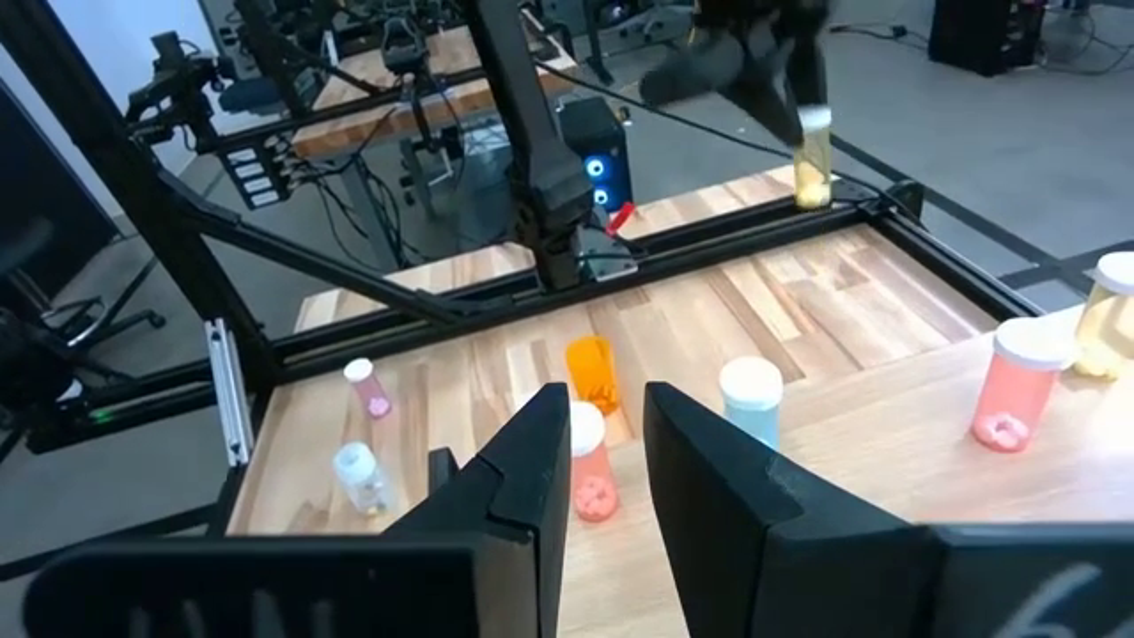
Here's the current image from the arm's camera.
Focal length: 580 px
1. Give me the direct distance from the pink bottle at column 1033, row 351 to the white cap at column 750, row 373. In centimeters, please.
That's roughly 11.2cm.
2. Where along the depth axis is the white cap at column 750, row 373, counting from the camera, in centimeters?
That's 25.4cm.
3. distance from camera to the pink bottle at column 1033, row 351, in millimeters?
It's about 232mm away.
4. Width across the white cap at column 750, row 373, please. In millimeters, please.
It measures about 26mm.
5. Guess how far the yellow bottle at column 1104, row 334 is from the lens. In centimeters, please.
27.7cm, roughly.
